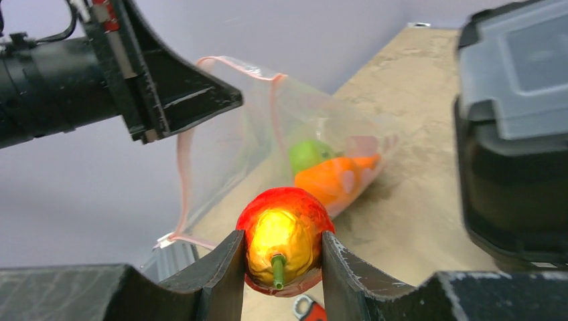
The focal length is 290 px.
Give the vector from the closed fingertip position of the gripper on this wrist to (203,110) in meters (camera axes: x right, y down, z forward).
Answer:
(-0.071, -0.083, 0.106)

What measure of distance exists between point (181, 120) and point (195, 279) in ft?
0.607

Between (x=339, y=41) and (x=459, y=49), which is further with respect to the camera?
(x=339, y=41)

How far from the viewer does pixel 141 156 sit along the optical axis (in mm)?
575

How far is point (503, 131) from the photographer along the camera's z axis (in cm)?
18.3

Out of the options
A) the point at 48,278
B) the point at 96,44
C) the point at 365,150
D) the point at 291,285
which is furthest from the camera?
the point at 365,150

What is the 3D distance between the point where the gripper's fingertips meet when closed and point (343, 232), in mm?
318

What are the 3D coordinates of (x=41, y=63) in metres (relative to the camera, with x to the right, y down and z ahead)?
(-0.151, -0.061, 0.175)

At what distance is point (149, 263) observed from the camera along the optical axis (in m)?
0.658

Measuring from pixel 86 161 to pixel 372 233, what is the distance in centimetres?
52.1

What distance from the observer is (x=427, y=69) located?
1.860 ft

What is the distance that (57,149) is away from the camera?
1.657 ft

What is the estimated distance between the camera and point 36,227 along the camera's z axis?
0.542 metres

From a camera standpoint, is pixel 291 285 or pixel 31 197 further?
pixel 31 197

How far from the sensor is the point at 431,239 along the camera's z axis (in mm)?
368

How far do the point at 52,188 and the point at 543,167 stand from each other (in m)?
0.686

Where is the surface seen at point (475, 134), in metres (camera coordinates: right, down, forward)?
(0.126, -0.020, 0.195)

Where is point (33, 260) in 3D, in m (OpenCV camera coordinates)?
(-0.503, 0.190, 0.565)

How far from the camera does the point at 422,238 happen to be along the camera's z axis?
14.75 inches

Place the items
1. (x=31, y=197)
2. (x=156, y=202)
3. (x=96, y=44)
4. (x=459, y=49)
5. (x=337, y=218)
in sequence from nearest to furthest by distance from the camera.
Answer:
1. (x=96, y=44)
2. (x=459, y=49)
3. (x=337, y=218)
4. (x=31, y=197)
5. (x=156, y=202)

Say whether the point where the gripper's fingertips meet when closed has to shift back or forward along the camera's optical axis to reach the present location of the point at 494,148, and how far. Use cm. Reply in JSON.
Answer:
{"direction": "forward", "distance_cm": 3.4}

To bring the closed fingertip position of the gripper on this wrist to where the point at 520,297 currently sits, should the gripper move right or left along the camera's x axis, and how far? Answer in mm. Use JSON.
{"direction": "right", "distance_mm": 28}

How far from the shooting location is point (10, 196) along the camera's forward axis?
19.76 inches

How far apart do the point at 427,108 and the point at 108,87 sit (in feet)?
1.578

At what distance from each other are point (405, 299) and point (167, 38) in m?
0.576

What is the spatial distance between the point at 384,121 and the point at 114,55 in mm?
455

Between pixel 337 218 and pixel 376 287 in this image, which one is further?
pixel 337 218
